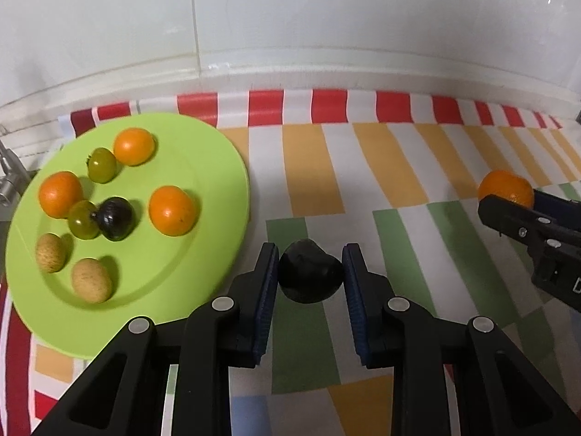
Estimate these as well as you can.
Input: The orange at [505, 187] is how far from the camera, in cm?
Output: About 14.6 cm.
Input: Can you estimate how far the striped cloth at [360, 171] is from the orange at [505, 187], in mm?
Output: That's roughly 121 mm.
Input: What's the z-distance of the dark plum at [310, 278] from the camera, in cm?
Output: Close to 10.9 cm.
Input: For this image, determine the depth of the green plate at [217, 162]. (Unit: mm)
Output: 207 mm or so.
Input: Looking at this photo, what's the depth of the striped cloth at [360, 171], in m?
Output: Its depth is about 0.237 m.
